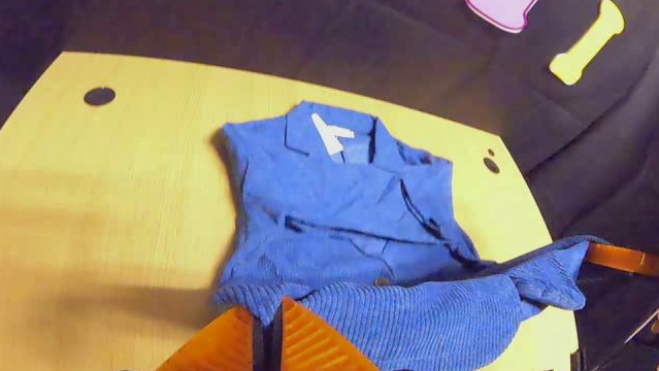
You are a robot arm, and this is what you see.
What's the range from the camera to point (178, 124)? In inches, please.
Approx. 18.2 inches
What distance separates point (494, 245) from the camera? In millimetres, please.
Approx. 565 millimetres
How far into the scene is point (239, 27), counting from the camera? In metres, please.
Approx. 0.444 metres
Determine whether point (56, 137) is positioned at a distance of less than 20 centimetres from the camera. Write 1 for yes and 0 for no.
0
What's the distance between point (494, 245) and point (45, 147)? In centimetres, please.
Approx. 78.2 centimetres
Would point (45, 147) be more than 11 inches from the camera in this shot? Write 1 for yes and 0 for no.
1
